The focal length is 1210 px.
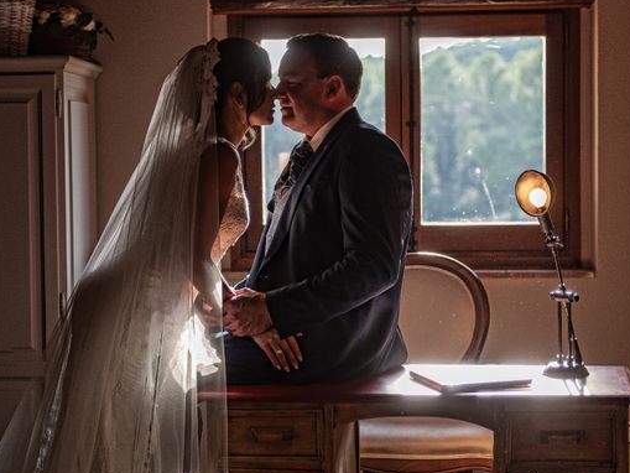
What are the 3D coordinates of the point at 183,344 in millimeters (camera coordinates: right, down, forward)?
(-328, 271, 3016)

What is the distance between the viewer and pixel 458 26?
15.5 ft

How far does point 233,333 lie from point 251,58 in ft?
2.37

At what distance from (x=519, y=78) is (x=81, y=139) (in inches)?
67.2

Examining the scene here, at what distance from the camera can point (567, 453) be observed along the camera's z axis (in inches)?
117

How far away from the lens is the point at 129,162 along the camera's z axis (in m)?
4.69

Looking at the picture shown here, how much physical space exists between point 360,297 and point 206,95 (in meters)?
0.65

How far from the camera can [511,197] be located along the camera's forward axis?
4784mm

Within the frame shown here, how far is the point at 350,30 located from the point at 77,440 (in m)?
2.34

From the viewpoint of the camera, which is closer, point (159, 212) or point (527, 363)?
point (159, 212)

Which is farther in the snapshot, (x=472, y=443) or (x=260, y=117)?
(x=472, y=443)

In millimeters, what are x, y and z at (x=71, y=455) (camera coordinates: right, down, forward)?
(-593, 532, 2930)

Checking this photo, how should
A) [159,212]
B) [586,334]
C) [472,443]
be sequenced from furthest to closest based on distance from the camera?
[586,334] > [472,443] > [159,212]

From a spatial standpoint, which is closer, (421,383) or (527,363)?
(421,383)

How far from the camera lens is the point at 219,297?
10.2 ft

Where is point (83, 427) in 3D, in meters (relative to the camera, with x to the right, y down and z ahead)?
(-0.57, 0.47, 2.95)

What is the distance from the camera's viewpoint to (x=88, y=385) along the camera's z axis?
298 cm

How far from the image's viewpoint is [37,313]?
169 inches

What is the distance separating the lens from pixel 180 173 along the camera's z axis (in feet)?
10.1

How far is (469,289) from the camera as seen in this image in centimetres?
449

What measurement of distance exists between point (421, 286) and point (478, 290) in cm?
27

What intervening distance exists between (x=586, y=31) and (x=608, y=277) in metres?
0.95

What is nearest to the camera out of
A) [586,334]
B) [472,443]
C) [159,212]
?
[159,212]
